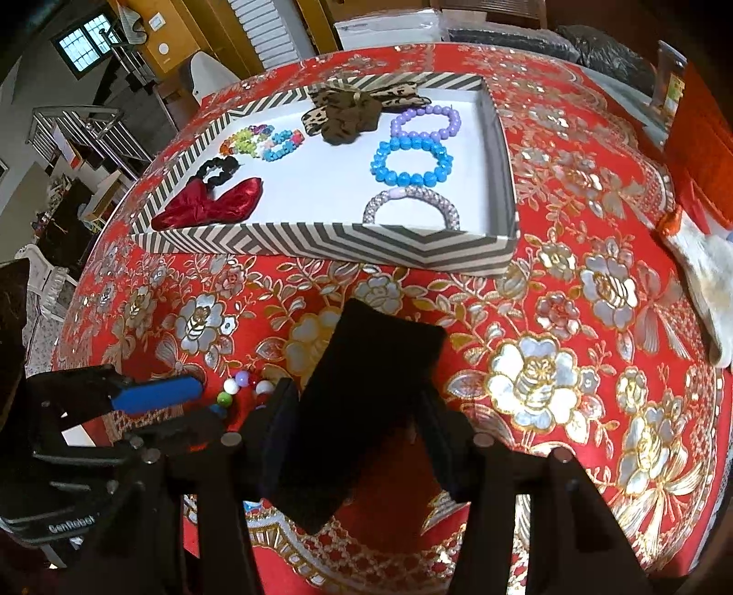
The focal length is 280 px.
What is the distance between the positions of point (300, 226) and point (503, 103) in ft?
0.902

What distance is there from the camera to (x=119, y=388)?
0.114m

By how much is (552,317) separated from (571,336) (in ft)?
0.051

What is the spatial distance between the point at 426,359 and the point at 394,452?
48 millimetres

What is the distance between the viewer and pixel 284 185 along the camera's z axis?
0.708ft

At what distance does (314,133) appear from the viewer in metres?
0.241

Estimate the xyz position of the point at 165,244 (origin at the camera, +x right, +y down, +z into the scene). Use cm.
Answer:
(-16.7, -6.1, 20.2)

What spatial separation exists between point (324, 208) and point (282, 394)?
13.7 cm

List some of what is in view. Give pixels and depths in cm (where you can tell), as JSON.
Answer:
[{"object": "blue bead bracelet", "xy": [412, 160]}, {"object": "black pouch", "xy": [366, 403]}, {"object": "silver bangle", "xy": [412, 206]}, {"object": "striped tray", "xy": [330, 242], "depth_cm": 14.7}]

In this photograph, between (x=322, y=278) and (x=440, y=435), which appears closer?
(x=440, y=435)

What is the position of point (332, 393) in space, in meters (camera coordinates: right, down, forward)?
(-0.009, 0.033, 0.114)

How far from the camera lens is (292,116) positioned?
0.279 meters

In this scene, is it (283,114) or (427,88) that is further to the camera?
(283,114)

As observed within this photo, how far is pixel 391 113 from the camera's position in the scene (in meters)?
0.230

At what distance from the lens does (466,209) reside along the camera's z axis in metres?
0.159

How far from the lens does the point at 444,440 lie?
3.10 inches

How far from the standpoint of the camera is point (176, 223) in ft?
0.635

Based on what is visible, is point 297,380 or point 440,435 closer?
point 440,435
